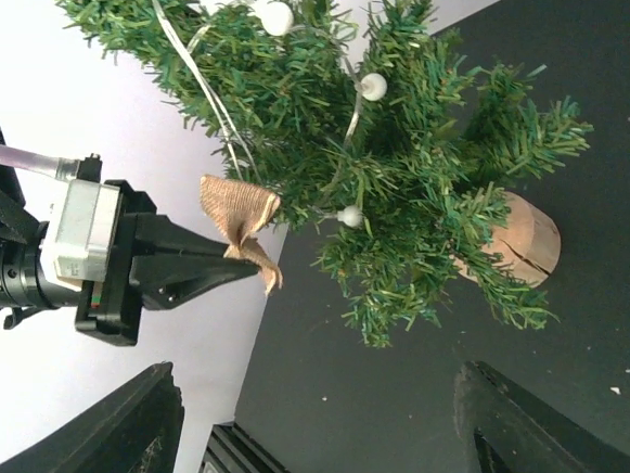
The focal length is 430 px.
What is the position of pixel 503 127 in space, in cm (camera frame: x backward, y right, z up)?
(-26.3, 11.7, 6.7)

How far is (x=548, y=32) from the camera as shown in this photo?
19.70 inches

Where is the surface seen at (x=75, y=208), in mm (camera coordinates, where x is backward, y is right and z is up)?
(-200, -115, 13)

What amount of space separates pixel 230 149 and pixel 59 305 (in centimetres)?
15.5

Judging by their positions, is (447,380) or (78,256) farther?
(447,380)

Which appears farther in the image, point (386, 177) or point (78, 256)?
point (386, 177)

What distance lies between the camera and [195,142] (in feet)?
2.703

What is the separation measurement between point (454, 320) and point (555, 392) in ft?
0.414

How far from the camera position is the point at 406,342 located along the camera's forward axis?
1.710ft

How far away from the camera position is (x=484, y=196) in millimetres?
243

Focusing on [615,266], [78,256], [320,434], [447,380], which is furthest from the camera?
[320,434]

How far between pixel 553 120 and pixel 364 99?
11.0 cm

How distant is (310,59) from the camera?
0.222 metres

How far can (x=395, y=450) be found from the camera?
19.00 inches

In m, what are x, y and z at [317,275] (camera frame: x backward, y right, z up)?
(-0.725, 0.003, -0.065)

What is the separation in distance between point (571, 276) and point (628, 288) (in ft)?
0.150

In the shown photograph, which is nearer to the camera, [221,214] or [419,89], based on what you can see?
[221,214]

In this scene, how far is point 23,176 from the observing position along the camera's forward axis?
661mm

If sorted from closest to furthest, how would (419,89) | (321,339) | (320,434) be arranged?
(419,89) → (320,434) → (321,339)

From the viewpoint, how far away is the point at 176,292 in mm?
288

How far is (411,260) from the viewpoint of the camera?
275 millimetres

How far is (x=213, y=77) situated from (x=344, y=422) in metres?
0.480

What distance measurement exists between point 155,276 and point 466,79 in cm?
20.7
